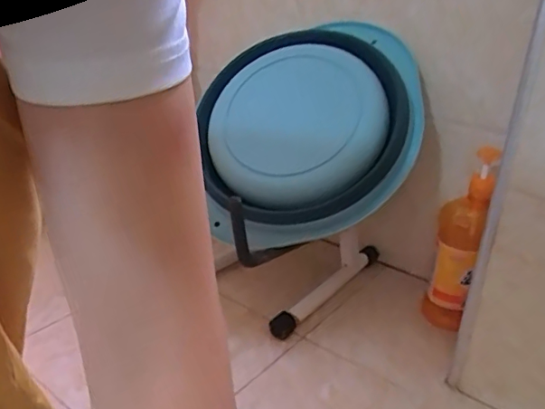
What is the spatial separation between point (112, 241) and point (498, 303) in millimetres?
532

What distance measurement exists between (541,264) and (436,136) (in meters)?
0.319

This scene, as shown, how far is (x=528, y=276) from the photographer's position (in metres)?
0.585

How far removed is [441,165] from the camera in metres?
0.836

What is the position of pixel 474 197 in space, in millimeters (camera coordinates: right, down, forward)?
(288, -10, 743)

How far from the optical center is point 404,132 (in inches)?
28.61

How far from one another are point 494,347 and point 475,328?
3.1cm

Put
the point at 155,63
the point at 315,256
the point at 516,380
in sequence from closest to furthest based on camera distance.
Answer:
the point at 155,63, the point at 516,380, the point at 315,256

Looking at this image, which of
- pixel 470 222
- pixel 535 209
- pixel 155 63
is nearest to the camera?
pixel 155 63

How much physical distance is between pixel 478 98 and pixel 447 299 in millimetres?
296

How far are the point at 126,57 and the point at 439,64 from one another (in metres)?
0.704

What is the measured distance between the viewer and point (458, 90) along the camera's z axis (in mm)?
790

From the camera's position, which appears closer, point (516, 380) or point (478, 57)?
point (516, 380)

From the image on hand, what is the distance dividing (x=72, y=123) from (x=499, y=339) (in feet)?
1.914

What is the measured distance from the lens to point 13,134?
244 mm

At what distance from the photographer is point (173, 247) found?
0.757 feet

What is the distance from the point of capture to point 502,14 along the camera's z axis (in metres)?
0.700

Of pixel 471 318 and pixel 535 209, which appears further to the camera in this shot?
pixel 471 318

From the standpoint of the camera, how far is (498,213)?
1.910ft

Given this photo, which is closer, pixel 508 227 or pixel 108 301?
pixel 108 301

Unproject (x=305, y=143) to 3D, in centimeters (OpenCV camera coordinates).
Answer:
(4.9, -9.2, 78.7)

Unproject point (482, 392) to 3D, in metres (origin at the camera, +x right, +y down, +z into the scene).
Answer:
(0.266, 0.238, 0.660)

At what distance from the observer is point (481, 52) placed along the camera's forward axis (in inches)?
29.24
